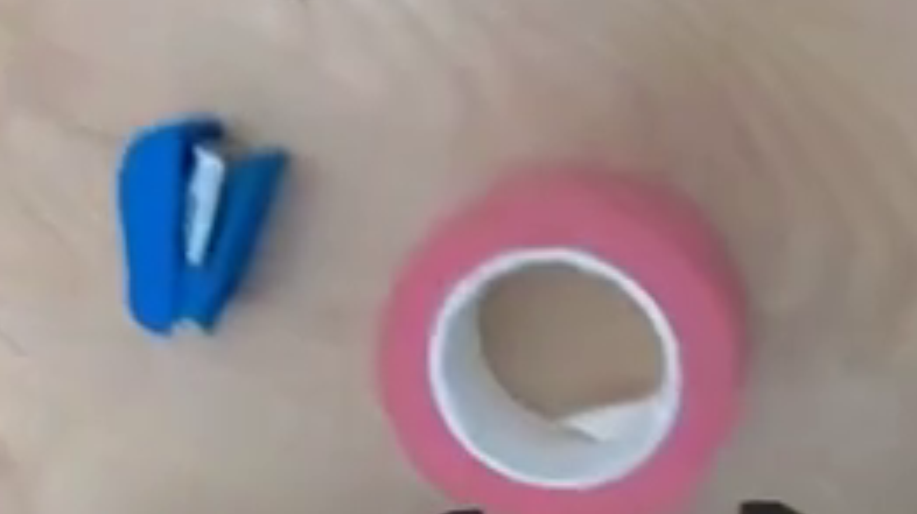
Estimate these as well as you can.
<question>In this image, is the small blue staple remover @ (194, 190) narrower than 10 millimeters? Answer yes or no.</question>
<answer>no</answer>
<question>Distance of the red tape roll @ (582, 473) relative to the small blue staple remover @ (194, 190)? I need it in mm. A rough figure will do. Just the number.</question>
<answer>86</answer>
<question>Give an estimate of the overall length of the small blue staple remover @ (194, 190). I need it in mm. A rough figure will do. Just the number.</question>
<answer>40</answer>
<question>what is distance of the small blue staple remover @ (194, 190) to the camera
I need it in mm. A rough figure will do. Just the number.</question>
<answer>205</answer>
